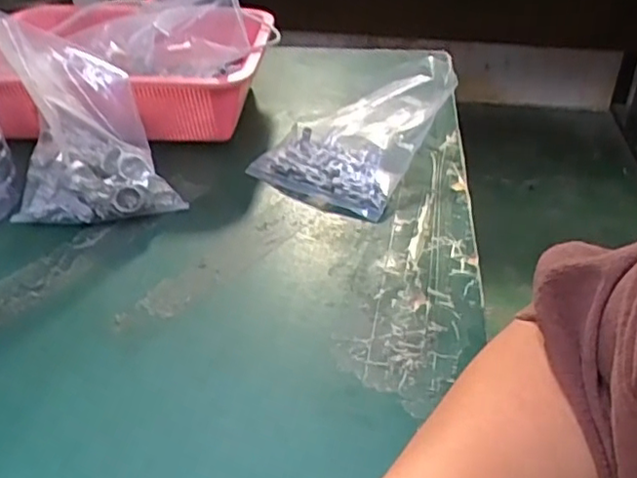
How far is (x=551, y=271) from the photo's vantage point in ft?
1.007

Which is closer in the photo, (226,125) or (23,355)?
(23,355)

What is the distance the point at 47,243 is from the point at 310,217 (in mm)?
210

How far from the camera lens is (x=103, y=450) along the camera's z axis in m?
0.360

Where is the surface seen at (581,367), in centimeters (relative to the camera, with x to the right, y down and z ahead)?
(12.3, 6.0, 28.8)

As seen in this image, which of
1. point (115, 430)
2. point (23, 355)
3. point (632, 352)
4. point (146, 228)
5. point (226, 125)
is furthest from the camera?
point (226, 125)

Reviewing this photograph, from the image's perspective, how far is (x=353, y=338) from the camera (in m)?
0.418

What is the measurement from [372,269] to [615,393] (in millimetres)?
240

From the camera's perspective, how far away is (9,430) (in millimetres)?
375

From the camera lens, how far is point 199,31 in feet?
2.131

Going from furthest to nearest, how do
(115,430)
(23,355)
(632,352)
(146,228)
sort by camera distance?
(146,228) → (23,355) → (115,430) → (632,352)

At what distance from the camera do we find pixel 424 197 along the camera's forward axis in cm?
55.2

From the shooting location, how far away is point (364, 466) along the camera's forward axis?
0.345 meters

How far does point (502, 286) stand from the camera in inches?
59.72

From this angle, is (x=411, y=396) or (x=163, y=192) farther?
(x=163, y=192)

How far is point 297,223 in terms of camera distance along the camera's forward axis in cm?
52.3

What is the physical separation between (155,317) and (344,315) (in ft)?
0.429

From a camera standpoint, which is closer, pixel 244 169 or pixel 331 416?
pixel 331 416

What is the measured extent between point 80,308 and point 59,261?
6.0 centimetres

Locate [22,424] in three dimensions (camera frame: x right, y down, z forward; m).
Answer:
(-0.171, 0.108, 0.378)

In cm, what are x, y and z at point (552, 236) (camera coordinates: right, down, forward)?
(64.7, -0.7, 171.0)

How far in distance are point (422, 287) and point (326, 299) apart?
0.071 metres

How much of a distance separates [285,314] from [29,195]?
0.836ft
